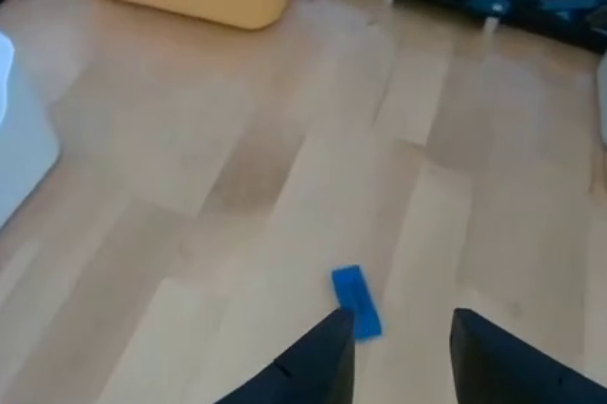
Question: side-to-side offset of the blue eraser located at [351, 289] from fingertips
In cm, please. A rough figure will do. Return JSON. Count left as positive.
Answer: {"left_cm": 2}

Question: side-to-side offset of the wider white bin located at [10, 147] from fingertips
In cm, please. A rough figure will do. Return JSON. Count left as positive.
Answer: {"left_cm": 23}

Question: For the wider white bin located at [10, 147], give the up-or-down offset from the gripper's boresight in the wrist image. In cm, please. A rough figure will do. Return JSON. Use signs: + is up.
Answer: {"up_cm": 2}

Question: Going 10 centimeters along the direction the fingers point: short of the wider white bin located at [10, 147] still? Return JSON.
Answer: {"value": true}

